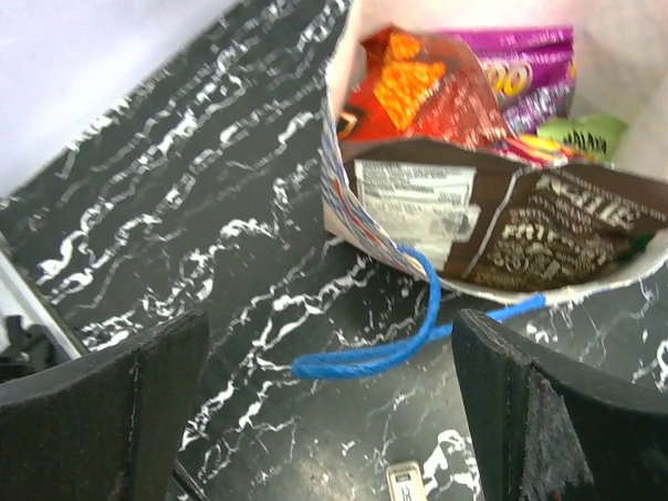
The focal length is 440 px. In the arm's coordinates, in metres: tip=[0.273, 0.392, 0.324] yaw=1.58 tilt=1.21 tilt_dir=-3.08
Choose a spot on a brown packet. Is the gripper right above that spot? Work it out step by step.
Brown packet: at (553, 231)
Spot straight below the gripper: (381, 380)
Error right in the picture ≈ 0.118 m
Error up in the picture ≈ 0.072 m
Picture right, in the arm's axes = (cos(yaw), sin(yaw)) = (cos(1.58), sin(1.58)) = (-0.009, 1.000)
Picture up, in the arm's axes = (-sin(yaw), cos(yaw)) = (-1.000, -0.009)
Move = error right · picture right + error up · picture up = 0.118 · (-0.009, 1.000) + 0.072 · (-1.000, -0.009) = (-0.073, 0.117) m
New position = tip + move = (0.273, 0.392) + (-0.073, 0.117) = (0.200, 0.509) m
Distance to move = √((-0.073)² + 0.117²) = 0.138 m
Lined up (within 0.02 m)? 0.138 ≥ 0.02, so no
